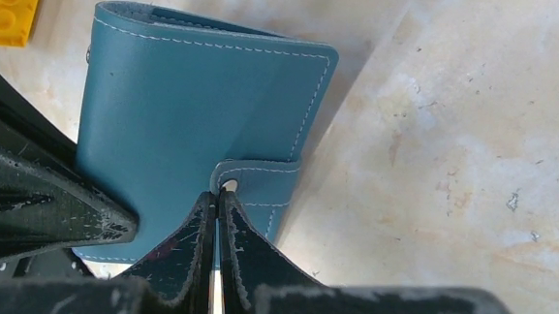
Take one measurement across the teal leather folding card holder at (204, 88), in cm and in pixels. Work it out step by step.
True span ≈ 7.5 cm
Edge pixels: (79, 126), (299, 156)
Span in the image = √((299 − 79)² + (156 − 126)²) = 222 px
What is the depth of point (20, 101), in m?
0.14
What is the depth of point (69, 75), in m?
0.24
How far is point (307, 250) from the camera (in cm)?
17.1
